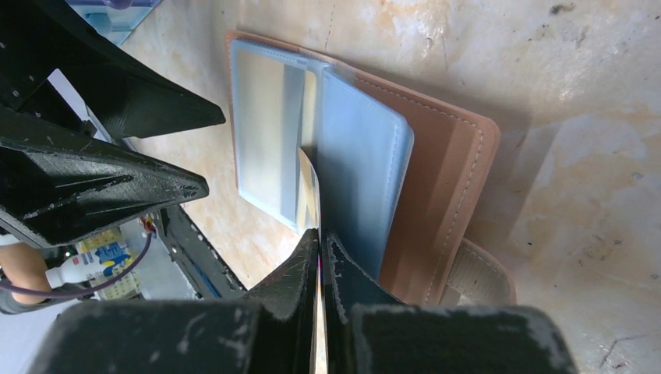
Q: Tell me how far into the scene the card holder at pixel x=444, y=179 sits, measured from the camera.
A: 4.5 inches.
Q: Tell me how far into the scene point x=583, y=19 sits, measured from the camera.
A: 3.1 inches.
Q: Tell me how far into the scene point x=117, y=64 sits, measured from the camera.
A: 7.2 inches.
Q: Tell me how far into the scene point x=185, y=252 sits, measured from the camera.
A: 16.5 inches.
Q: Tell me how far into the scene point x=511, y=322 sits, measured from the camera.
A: 1.3 inches.
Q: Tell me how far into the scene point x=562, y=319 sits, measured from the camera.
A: 4.1 inches.
